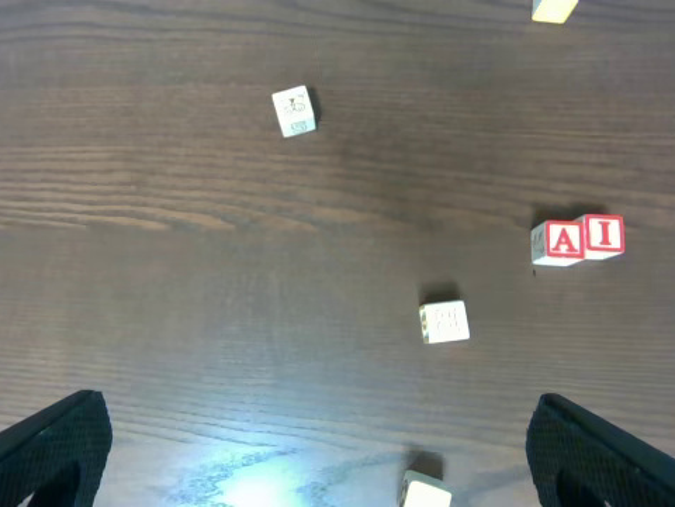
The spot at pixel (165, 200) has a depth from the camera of 41 cm.
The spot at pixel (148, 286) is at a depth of 39 cm.
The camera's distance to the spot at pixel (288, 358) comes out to 38 cm.
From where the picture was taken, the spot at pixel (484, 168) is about 41 cm away.
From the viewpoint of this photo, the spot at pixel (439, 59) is 43 cm away.
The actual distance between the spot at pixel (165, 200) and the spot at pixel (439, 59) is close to 29 cm.
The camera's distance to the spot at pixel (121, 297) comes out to 39 cm.
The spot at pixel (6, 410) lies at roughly 37 cm from the camera.
